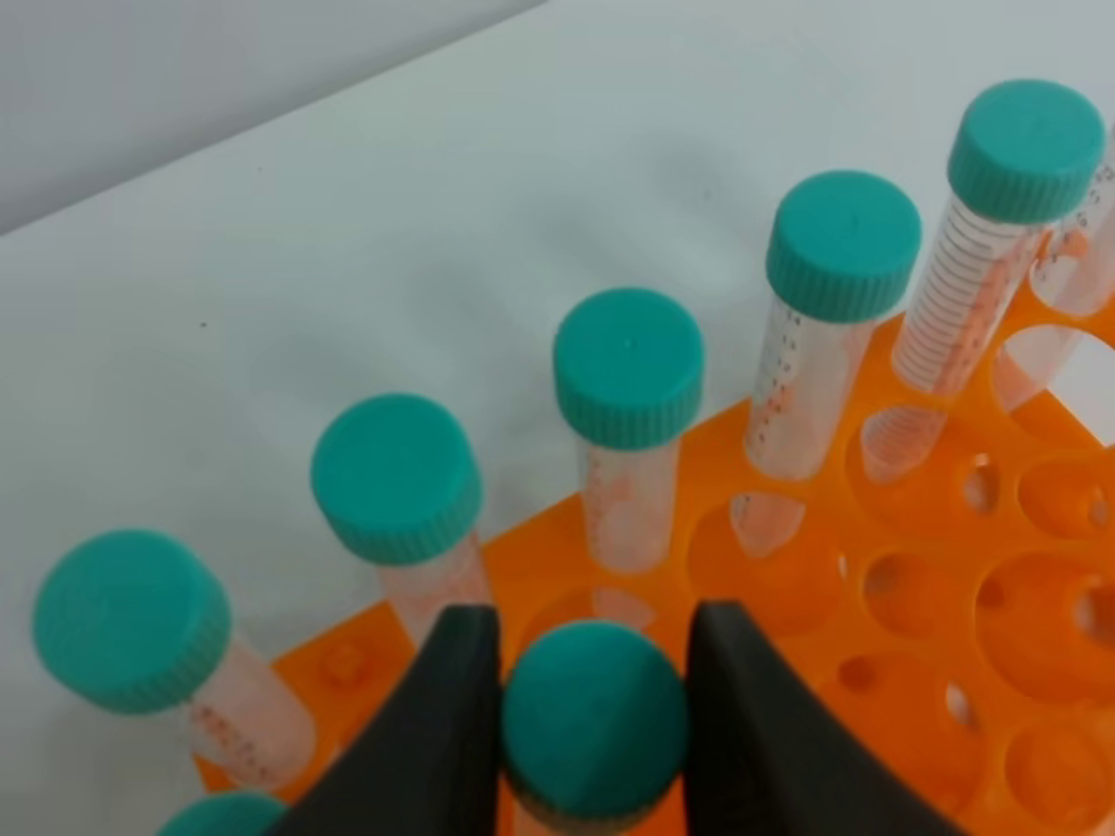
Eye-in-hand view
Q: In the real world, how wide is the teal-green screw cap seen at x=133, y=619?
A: 2.3 centimeters.
